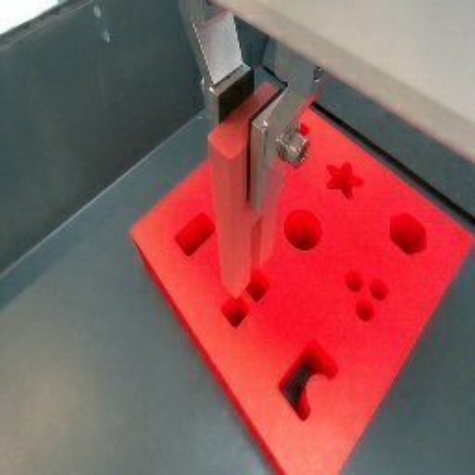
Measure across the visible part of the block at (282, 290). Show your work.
True span ≈ 22.8 cm
Edge pixels: (216, 375), (381, 165)
Apparent span = √((381 − 216)² + (375 − 165)²) = 267 px
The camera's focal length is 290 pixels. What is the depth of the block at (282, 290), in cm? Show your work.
Depth = focal length × true span ÷ apparent span = 290 × 22.8 ÷ 267 = 24.8 cm
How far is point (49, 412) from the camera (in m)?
0.260
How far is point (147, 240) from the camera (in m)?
0.275
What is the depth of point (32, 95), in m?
0.291
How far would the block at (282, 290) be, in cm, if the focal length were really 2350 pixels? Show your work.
Depth = focal length × true span ÷ apparent span = 2350 × 22.8 ÷ 267 = 200.7 cm
